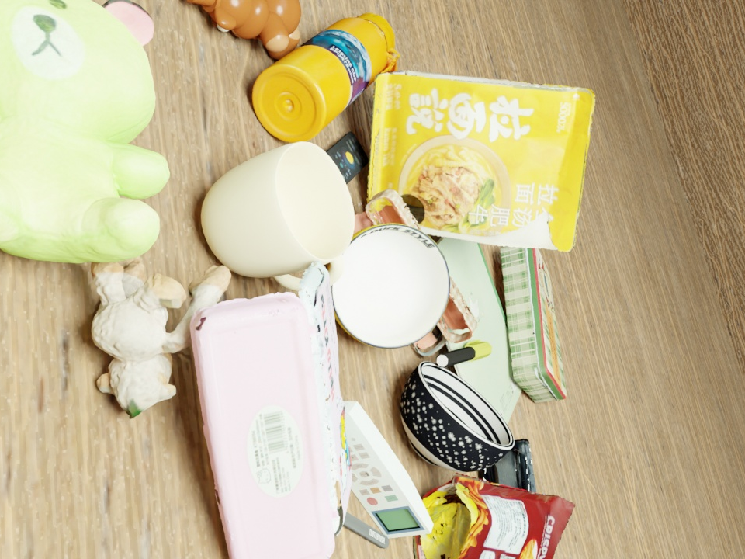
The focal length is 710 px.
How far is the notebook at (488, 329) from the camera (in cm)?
86.9
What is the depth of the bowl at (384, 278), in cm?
68.4
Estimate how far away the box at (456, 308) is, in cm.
74.2
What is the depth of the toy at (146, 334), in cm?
46.4
